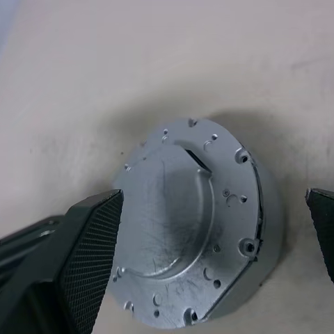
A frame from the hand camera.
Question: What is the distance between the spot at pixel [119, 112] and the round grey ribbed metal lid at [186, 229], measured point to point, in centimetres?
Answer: It's about 14 cm.

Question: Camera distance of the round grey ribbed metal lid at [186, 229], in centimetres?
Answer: About 11 cm.

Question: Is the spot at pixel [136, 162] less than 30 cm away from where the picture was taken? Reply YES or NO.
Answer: YES.

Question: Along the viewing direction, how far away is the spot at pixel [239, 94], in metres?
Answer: Approximately 0.16 m.

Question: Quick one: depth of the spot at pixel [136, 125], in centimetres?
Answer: It's 21 cm away.

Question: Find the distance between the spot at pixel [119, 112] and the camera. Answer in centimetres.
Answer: Roughly 23 cm from the viewpoint.

